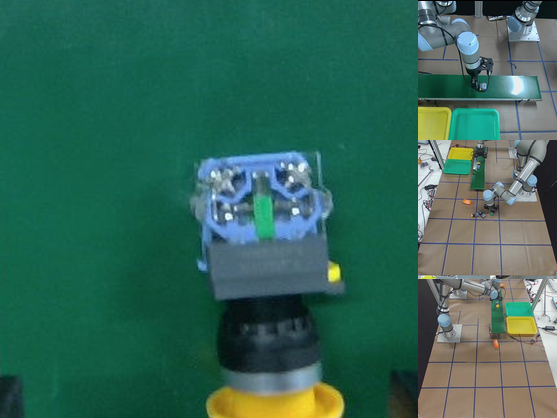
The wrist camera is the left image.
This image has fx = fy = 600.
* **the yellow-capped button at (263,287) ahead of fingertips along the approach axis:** 0.8 cm
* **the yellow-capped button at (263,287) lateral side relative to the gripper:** right
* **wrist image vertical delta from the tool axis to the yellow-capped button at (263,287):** up by 2.6 cm
